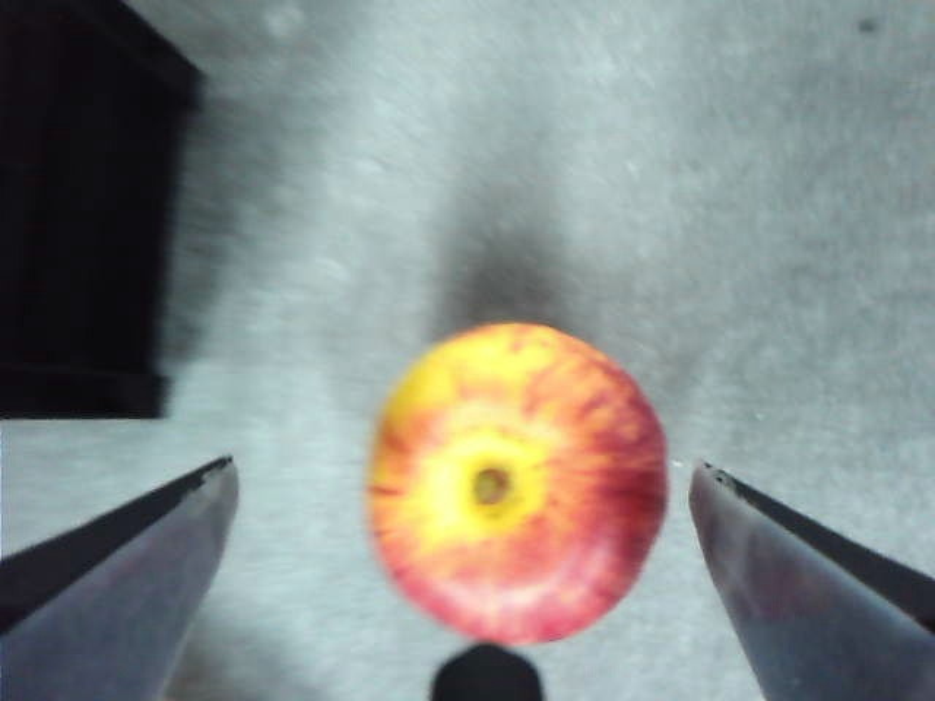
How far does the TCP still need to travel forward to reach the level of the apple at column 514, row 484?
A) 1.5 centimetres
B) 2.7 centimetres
A
